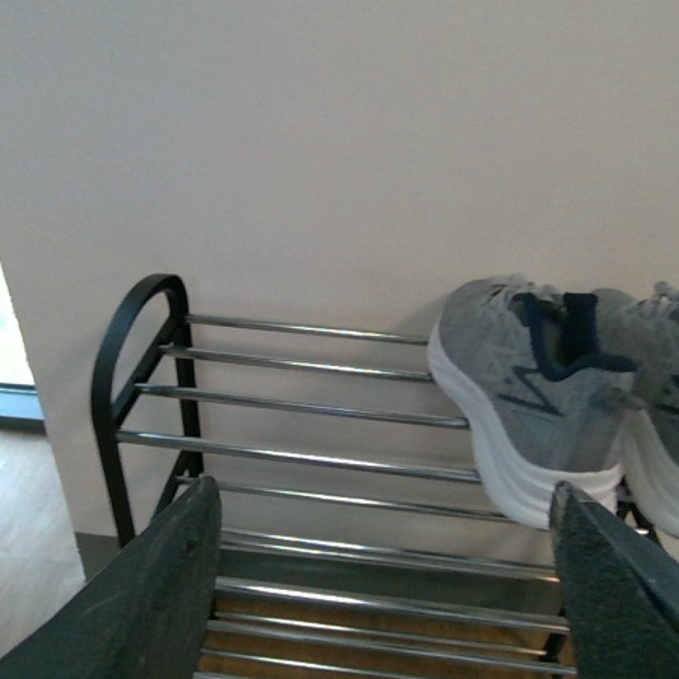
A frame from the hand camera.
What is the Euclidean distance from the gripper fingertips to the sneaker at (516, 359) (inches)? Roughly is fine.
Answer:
The fingertips are 12 in from the sneaker at (516, 359).
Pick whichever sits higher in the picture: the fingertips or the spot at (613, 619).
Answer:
The fingertips are higher in the picture.
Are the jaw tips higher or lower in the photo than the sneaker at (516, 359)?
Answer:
In the photo, the jaw tips appear lower than the sneaker at (516, 359).
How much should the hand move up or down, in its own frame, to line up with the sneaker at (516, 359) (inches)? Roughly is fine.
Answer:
The up/down move of the end effector in its own frame that lines it up with the sneaker at (516, 359) is 4 in down.
